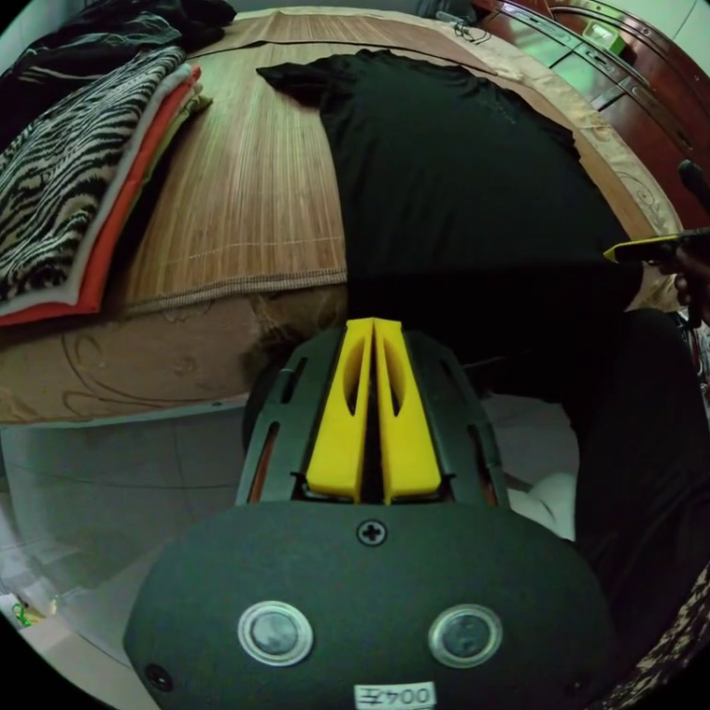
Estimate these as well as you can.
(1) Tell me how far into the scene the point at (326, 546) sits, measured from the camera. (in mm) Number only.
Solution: 48
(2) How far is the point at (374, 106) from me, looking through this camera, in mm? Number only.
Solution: 312
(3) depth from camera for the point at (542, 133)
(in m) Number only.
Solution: 0.377
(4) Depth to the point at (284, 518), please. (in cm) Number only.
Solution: 5.3
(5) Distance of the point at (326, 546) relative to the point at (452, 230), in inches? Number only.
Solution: 11.7
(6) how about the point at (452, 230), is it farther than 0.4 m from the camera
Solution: no
